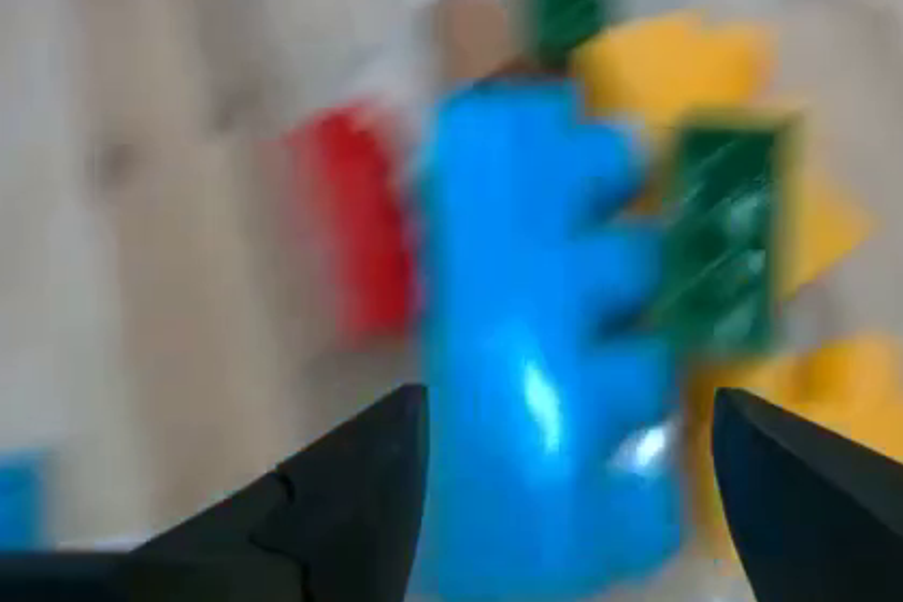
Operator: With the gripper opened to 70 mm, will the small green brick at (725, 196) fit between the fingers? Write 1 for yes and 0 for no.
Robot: 1
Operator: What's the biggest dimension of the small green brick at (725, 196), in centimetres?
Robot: 6.5 cm.
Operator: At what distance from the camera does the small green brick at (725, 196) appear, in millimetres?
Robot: 191 mm from the camera.
